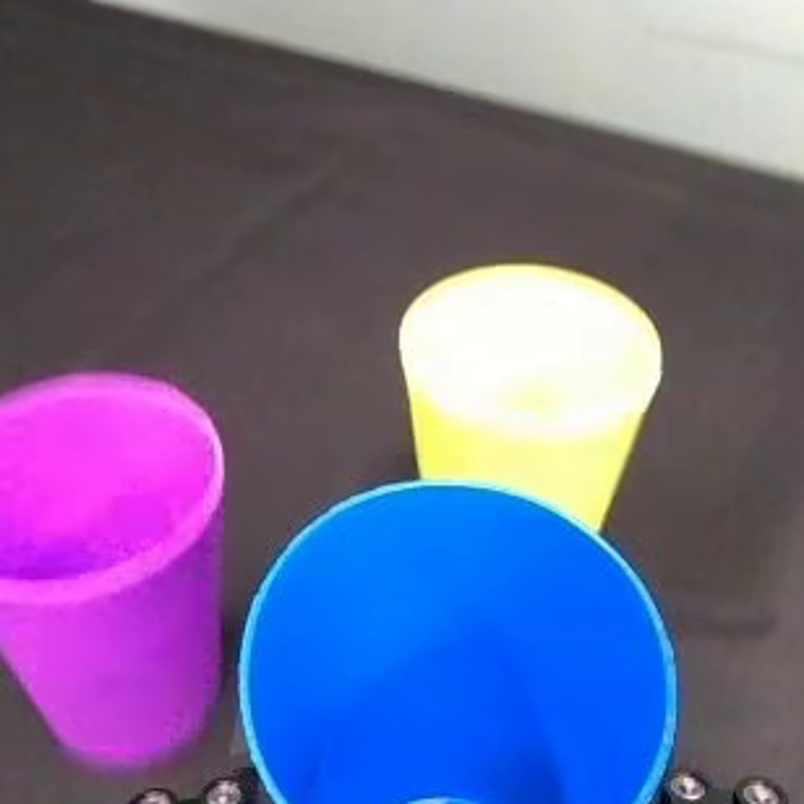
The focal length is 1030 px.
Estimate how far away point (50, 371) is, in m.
0.376
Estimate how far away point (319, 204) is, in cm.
46.6
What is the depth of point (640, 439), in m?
0.348
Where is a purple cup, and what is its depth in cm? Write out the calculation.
Position in the image: (77, 531)
Endpoints: (70, 377), (70, 750)
Size in pixels = 750 - 377 = 373 px
True size: about 9.2 cm
Distance = focal length * true size / size in pixels = 1030 * 9.2 / 373 = 25.4 cm
